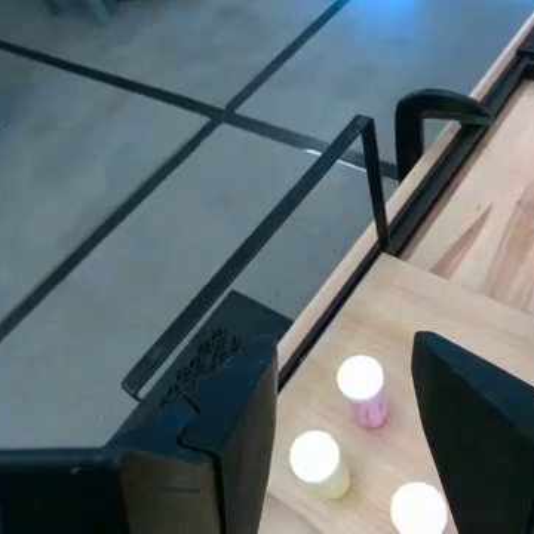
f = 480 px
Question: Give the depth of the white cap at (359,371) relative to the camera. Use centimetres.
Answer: 27.2 cm.

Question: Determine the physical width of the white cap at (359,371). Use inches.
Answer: 1.0 in.

